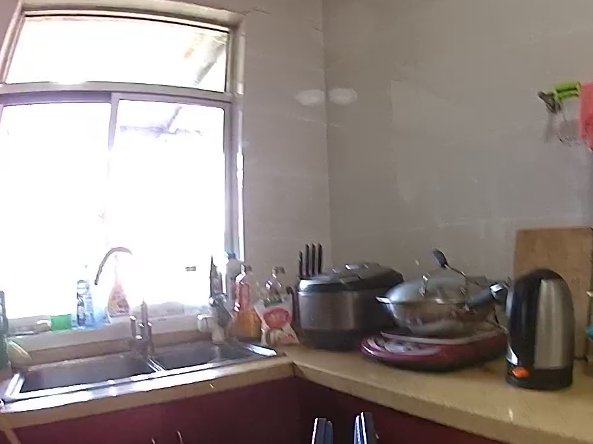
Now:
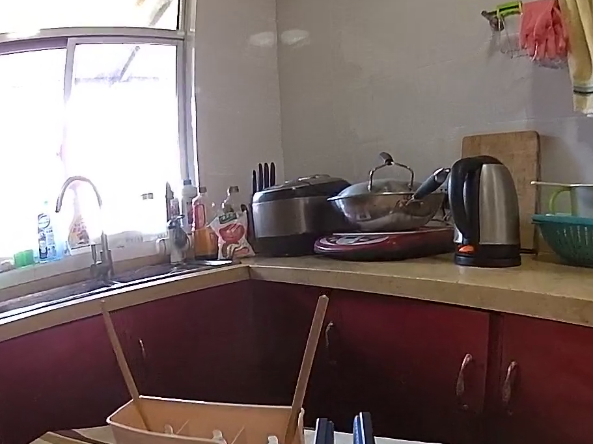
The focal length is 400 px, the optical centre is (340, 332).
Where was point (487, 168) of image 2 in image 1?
[545, 285]
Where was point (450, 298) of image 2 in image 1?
[503, 437]
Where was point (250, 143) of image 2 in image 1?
[298, 221]
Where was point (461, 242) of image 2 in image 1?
[515, 364]
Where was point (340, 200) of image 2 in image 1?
[391, 304]
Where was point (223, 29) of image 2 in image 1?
[271, 94]
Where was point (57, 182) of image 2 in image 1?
[98, 247]
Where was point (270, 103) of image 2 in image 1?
[318, 174]
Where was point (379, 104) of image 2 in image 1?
[431, 187]
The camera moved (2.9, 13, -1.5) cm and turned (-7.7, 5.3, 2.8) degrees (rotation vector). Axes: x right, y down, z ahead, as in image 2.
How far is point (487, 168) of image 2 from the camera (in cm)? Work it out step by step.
Match in image 1: (545, 285)
Lens distortion: too large to triangulate
Depth ≈ 71.5 cm
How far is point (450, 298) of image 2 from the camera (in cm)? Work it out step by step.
Match in image 1: (503, 437)
Lens distortion: too large to triangulate
Depth ≈ 64.1 cm
